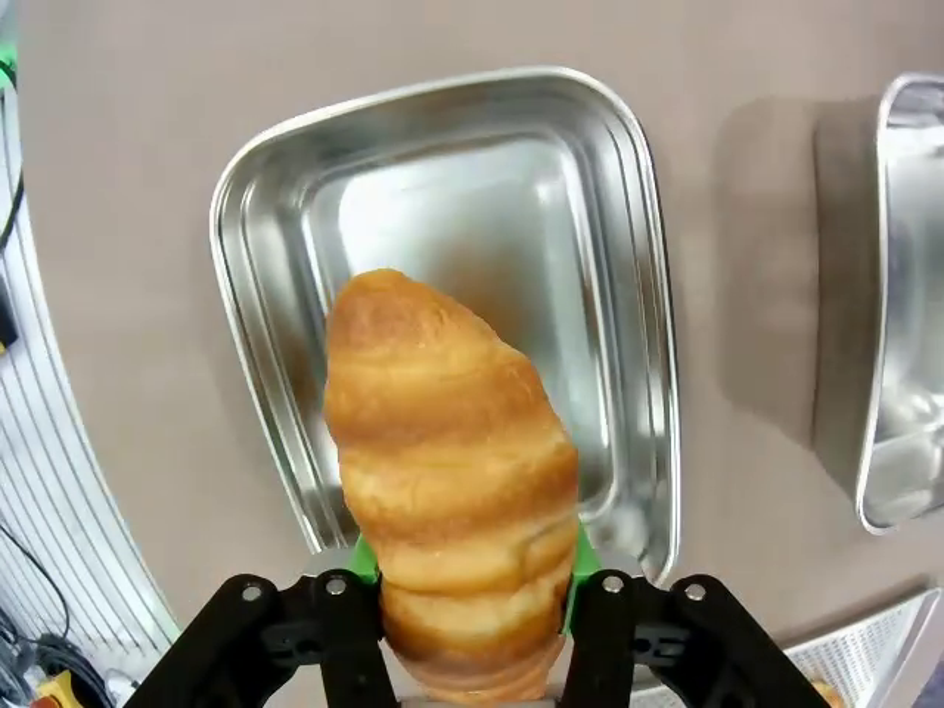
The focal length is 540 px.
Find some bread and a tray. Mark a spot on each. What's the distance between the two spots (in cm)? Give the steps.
Bread: pixel (457, 456), depth ≈ 9.8 cm
Tray: pixel (503, 185), depth ≈ 18.5 cm
Gap across the image ≈ 8.3 cm
Depth gap = 18.5 − 9.8 = 8.7 cm
Straight-line distance = √(gap across the image² + depth gap²) = √(8.3² + 8.7²) = 12.0 cm
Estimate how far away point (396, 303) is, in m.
0.100
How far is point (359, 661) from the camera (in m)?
0.079
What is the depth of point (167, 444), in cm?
22.6
